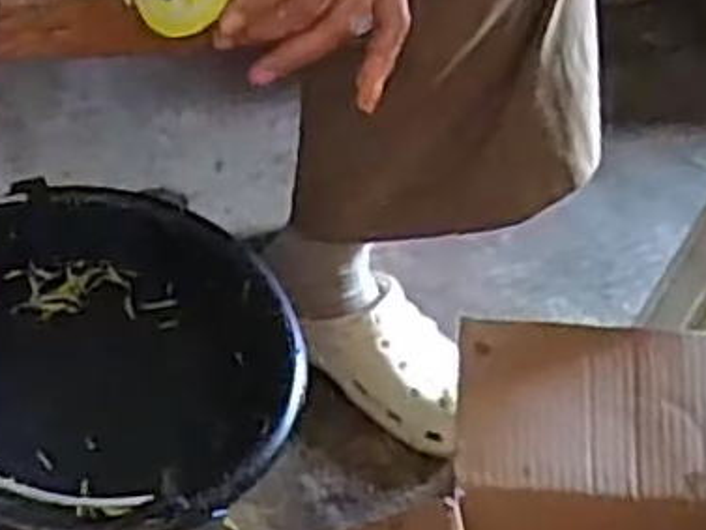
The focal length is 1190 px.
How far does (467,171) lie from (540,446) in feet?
0.639

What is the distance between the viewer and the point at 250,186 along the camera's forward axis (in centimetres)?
117.7

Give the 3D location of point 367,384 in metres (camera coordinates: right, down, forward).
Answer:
(0.011, 0.097, 0.984)

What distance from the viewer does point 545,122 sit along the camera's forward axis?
2.758 feet

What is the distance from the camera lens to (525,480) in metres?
0.816

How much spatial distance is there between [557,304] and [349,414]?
0.861ft

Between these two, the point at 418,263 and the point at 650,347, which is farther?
the point at 418,263

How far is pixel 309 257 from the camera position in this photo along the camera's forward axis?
994 millimetres

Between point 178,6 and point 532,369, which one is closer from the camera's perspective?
point 178,6

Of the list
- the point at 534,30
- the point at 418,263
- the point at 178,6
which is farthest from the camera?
the point at 418,263

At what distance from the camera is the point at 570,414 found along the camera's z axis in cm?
83.5

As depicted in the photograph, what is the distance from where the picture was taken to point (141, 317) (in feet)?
2.693

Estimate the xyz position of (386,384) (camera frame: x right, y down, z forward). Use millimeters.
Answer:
(26, 96, 979)

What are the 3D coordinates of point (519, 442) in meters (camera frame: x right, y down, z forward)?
(0.108, 0.118, 0.822)

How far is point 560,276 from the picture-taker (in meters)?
1.166

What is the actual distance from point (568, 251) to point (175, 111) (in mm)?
421

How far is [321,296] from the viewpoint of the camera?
99.3 centimetres

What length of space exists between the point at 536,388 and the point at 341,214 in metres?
0.193

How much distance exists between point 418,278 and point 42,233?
1.406 ft

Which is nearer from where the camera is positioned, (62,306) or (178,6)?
(178,6)

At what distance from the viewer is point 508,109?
2.715 feet

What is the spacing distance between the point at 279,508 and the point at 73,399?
0.212 m

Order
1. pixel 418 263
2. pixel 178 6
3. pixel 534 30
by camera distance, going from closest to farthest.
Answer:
1. pixel 178 6
2. pixel 534 30
3. pixel 418 263
